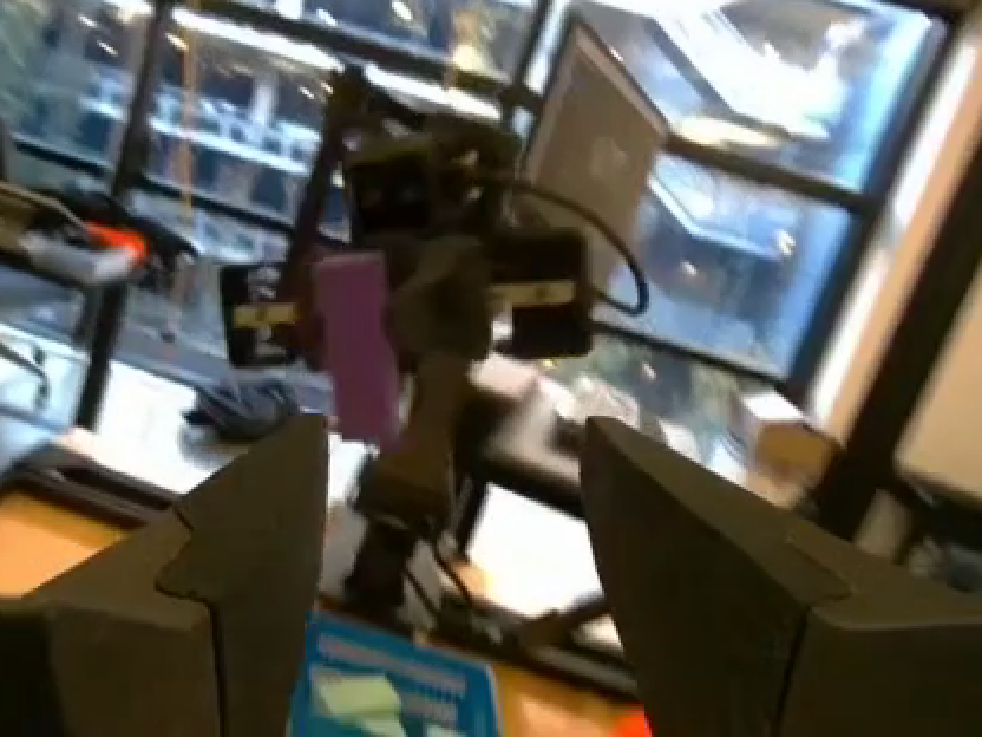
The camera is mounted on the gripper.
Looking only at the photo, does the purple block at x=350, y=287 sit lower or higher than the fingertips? higher
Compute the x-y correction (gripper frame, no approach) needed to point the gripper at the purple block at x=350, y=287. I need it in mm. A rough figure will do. 26 millimeters left / 37 millimeters down
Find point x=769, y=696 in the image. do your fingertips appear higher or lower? higher
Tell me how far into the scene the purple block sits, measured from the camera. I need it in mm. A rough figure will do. 307 millimeters
